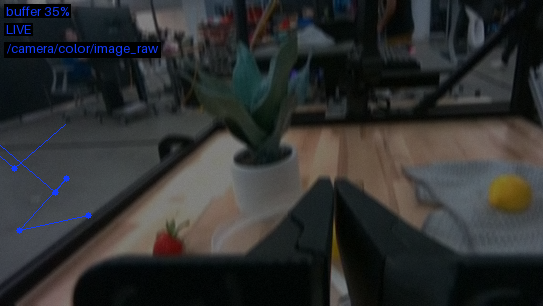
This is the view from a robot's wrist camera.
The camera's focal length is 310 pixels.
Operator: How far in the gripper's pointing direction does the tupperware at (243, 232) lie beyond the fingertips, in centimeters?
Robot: 20.4
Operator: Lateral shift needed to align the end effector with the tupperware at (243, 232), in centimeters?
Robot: left: 8.2
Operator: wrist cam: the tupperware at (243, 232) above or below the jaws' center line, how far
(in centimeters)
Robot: down: 17.2
